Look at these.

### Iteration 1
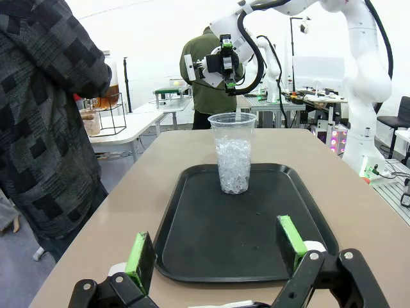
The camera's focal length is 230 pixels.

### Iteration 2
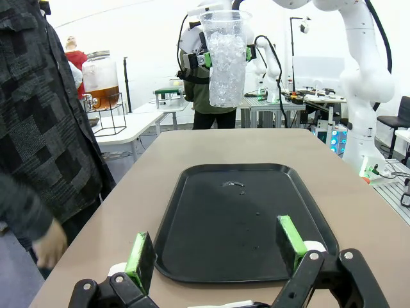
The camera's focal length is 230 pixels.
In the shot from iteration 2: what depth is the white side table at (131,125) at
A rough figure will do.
about 107 centimeters
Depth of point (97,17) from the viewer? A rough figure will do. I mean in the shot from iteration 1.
about 303 centimeters
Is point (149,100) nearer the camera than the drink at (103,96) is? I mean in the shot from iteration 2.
no
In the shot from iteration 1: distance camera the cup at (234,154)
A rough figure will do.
about 41 centimeters
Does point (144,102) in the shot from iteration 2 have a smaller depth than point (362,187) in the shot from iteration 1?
no
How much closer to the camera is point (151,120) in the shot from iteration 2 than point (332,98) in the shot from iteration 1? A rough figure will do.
104 centimeters
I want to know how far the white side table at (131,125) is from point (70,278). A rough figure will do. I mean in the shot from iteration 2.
about 89 centimeters
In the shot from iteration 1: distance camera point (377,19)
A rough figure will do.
about 52 centimeters
